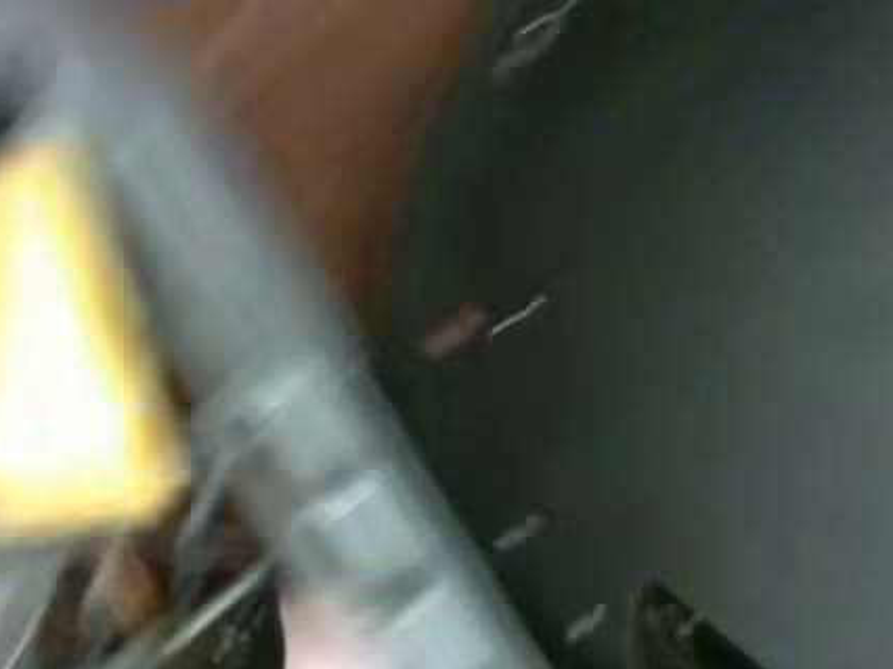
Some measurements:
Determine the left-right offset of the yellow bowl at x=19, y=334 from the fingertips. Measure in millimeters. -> 108 to the left
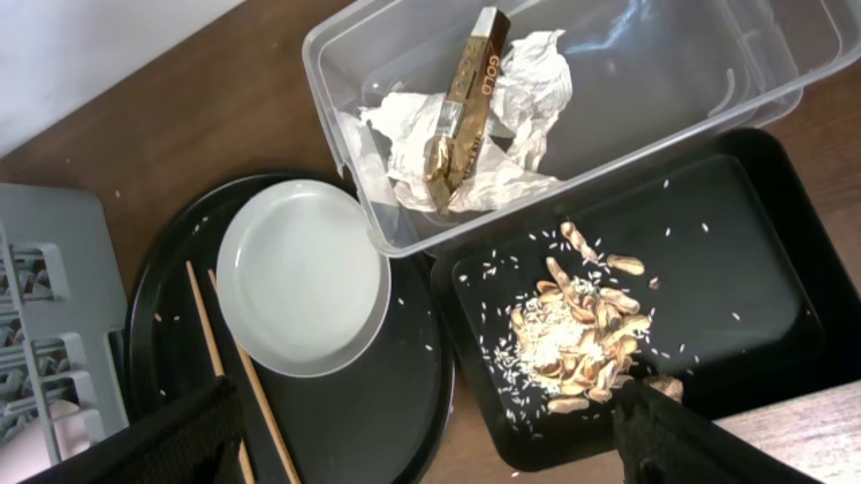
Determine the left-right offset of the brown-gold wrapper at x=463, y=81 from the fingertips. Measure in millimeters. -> 28 to the right
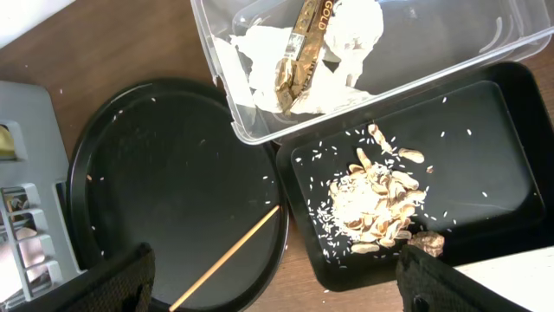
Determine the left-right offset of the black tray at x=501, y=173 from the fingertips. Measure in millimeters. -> 250 to the right
